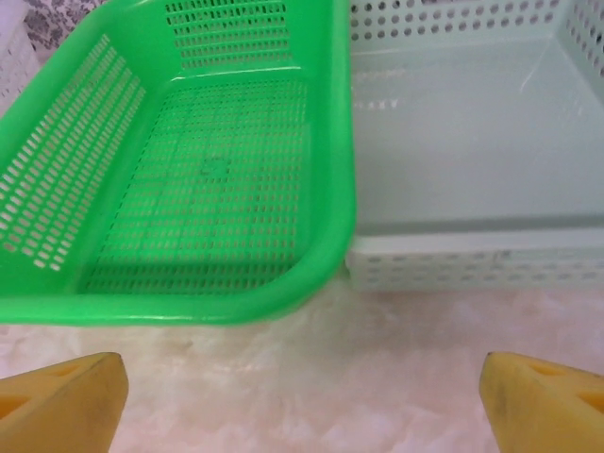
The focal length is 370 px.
From which side should air be blown at the white basket at [478, 94] to move it toward the photo's middle, right or left?
Right.
If this photo were placed immediately to the right of another photo, would the white basket at [478, 94] be closer to the join than to this photo's outer edge?
No.
